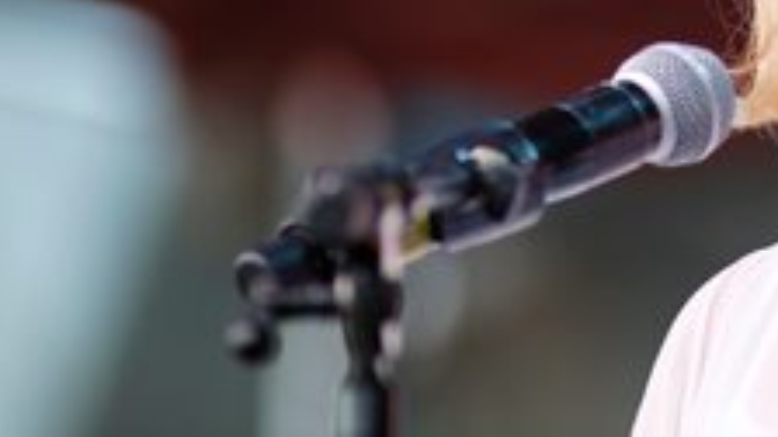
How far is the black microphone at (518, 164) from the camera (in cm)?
371.5
